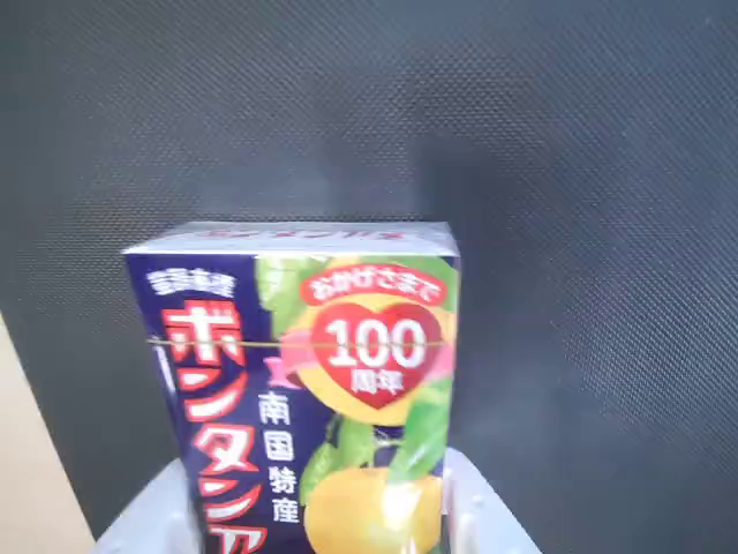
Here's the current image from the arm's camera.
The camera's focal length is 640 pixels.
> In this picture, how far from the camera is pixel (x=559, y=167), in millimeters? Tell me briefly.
Looks like 100 mm.
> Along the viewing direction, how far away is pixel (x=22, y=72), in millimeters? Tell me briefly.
Looks like 94 mm.
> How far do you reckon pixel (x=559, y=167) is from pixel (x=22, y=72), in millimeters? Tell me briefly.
roughly 103 mm
